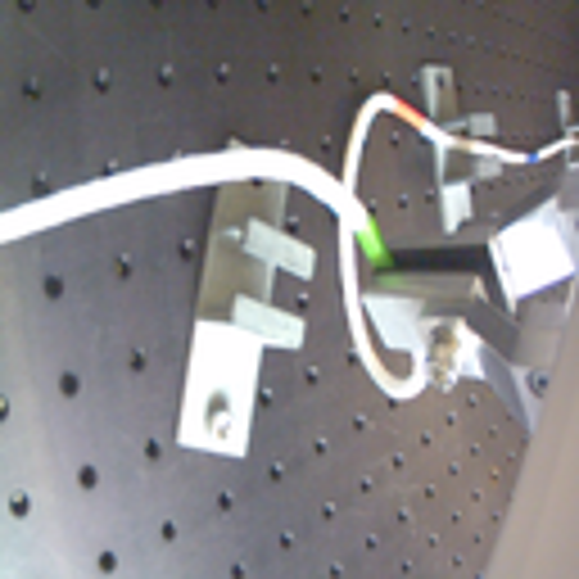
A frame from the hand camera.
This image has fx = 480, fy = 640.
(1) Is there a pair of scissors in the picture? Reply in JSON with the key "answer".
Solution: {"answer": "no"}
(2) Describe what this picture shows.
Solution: White cables and metal brackets sit on a dark metal surface covered in a grid of holes.
(3) Give me the range from the camera to the spot at (282, 255). Answer in cm. Digits only.
Solution: 16.4
(4) Which one is closer to the lens, the spot at (499, 196) or the fixture at (246, 305), in this image?
Solution: fixture at (246, 305)
(5) Is the gap between the camera and the spot at (83, 327) smaller than 6cm? Yes or no?
Solution: No.
(6) i need the depth for the spot at (291, 540)
Answer in cm. Digits only.
Solution: 19.8
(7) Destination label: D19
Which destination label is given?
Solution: D19
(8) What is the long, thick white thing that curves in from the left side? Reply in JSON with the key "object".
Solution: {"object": "cable"}
